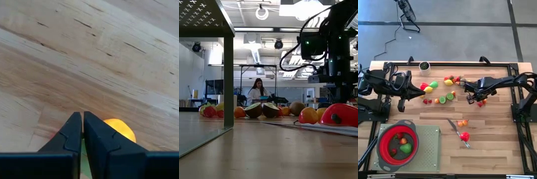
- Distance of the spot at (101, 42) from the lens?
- Around 12.4 cm
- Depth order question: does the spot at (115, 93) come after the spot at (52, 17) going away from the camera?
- Yes
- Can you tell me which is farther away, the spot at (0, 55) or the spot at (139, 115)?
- The spot at (139, 115)
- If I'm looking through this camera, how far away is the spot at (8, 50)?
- Around 11.1 cm
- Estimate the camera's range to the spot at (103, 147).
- Around 6.4 cm
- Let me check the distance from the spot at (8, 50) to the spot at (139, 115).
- Around 11.9 cm
